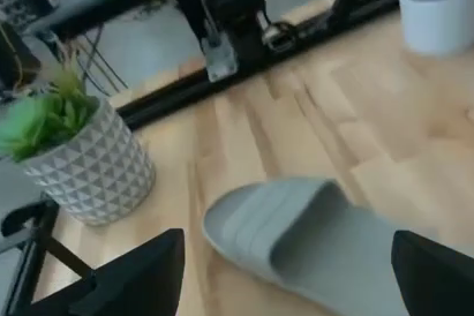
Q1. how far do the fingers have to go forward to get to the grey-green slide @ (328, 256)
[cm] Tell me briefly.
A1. About 17.7 centimetres.

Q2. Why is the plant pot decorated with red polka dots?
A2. The plant pot is not decorated with red polka dots; it has a grey and white pattern of triangles.

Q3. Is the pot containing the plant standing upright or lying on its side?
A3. Standing upright

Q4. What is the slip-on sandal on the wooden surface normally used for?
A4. It is normally worn on the foot for casual walking.

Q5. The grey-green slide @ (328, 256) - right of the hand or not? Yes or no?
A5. Yes.

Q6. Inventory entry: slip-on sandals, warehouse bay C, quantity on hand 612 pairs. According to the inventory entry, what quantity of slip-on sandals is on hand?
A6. The inventory entry records 612 pairs of slip-on sandals on hand.

